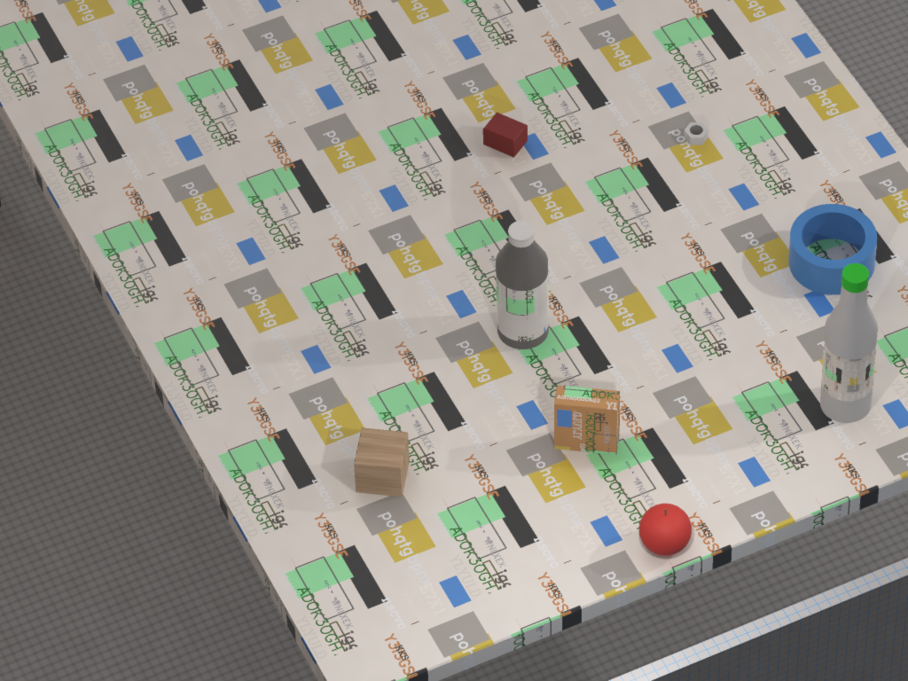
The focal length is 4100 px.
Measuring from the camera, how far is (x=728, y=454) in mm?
4742

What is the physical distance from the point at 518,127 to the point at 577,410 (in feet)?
1.618

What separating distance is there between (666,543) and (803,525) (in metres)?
0.180

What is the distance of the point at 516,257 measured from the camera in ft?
15.574

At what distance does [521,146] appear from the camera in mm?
5058

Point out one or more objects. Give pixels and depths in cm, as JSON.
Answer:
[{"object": "block", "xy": [504, 135], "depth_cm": 503.4}]

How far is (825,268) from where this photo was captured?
15.942 feet

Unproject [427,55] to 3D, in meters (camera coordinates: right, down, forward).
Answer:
(-0.033, -0.360, 5.168)

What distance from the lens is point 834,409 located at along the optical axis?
4.755 meters

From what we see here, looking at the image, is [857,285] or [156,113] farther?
[156,113]

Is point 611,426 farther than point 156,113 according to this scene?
No

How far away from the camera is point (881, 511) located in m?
5.528

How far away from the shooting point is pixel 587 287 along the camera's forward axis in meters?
4.912

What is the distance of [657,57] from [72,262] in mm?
1090

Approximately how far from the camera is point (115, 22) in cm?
521.9

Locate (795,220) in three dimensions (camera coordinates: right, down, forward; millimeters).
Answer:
(409, -144, 4908)

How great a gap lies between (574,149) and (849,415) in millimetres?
539
